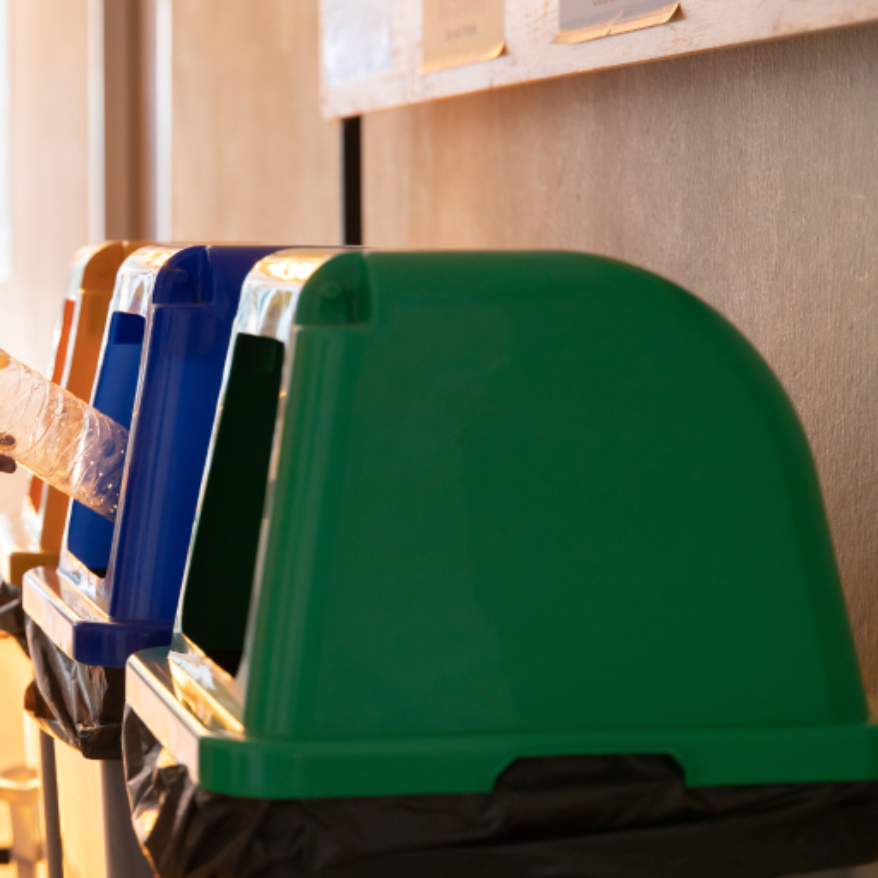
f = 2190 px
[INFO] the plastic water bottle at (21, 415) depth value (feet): 6
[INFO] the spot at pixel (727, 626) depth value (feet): 4
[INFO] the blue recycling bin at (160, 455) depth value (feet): 5
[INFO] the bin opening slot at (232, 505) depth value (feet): 5
